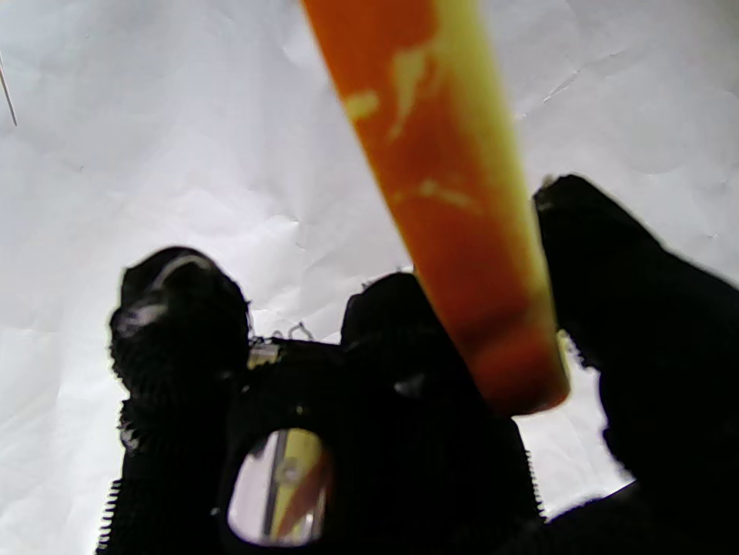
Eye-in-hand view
Q: checking depth order, point (557, 494) or point (72, 113) nearer the camera?
A: point (72, 113)
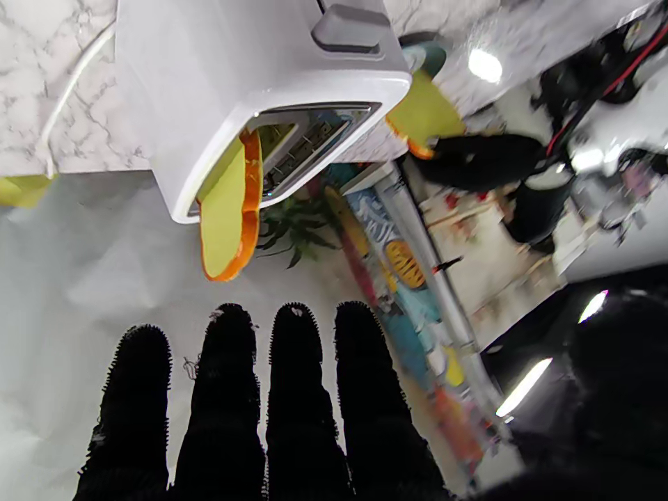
Q: checking depth order, point (409, 376) or point (387, 58) nearer the camera?
A: point (387, 58)
